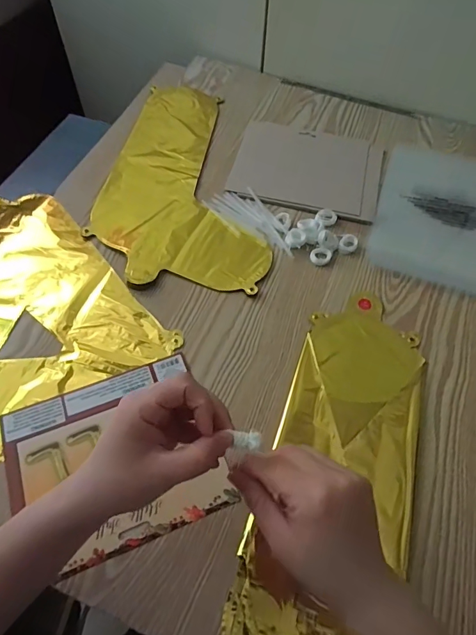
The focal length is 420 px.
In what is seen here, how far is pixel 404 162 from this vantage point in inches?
24.20

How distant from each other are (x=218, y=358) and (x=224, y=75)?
1.856ft

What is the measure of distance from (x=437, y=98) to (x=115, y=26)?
2.384 ft

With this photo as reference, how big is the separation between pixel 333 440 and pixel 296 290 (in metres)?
0.19

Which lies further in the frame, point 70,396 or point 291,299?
point 291,299

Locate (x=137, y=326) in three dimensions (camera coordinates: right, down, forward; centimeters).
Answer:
(-11.6, 1.0, 47.9)

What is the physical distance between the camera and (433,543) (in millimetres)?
375

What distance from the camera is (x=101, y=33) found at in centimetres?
94.8

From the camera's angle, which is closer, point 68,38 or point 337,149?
point 337,149

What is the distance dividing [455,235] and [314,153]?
0.791 ft

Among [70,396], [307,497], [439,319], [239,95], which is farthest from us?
[239,95]

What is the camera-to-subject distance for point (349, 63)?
2.283 feet

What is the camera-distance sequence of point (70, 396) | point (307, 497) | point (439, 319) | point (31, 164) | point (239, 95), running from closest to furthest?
point (307, 497) → point (70, 396) → point (439, 319) → point (31, 164) → point (239, 95)

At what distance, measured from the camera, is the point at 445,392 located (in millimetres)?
451

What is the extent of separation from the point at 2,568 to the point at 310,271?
1.381 ft

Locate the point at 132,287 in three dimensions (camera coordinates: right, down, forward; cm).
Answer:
(-12.8, -3.6, 50.2)

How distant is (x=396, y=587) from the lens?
271 mm

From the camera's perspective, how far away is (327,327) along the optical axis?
1.595 ft

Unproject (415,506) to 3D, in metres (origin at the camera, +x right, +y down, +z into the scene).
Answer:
(0.164, 0.175, 0.389)

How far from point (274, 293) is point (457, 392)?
227 mm

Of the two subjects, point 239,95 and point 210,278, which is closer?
point 210,278

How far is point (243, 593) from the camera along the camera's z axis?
344 millimetres

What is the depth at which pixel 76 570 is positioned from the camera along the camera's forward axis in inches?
13.68
